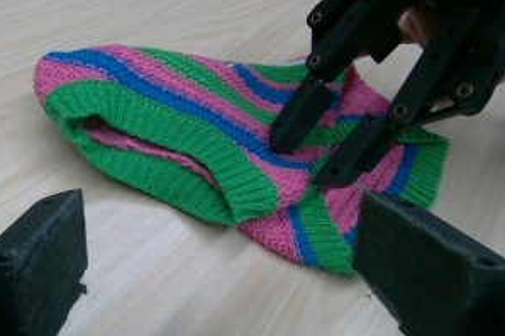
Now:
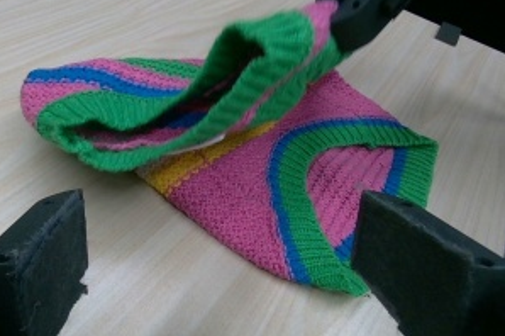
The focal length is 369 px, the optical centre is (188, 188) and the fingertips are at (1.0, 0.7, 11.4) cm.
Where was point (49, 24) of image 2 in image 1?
[77, 21]
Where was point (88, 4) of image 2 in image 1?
[114, 3]
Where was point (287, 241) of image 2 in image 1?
[296, 226]
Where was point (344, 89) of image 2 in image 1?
[358, 86]
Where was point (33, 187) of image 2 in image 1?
[61, 171]
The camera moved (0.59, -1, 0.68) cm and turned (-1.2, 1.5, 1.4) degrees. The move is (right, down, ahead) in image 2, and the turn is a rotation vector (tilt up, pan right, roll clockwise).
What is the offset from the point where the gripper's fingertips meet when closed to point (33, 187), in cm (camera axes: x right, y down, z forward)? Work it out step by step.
In image 1: (61, 171)
Lens distortion: small
Without the rotation = (61, 171) rotated by (1.2, -1.5, -1.4) degrees = (49, 166)
Disparity in y = 166 - 187 = -21 px
Pixels from centre = 166 - 188 = -22 px
Depth = (focal length * move down - pixels from centre * move ahead) / disparity = (369 * (-1) - (-22) * 0.68) / (-21) = (-369 - (-14.96)) / (-21) = -354.04 / (-21) = 16.9 cm
Right of the camera = (x - centre x) * depth / focal length = (33 - 188) * 16.9 / 369 = -7.1 cm
Down from the camera = (y - centre y) * depth / focal length = (187 - 188) * 16.9 / 369 = 0.0 cm
From the fingertips = (right, down, depth) - fingertips = (-7.1, 0.0, 16.9) - (1.0, 0.7, 11.4) = (-8.1, -0.7, 5.5) cm
Between the fingers? no
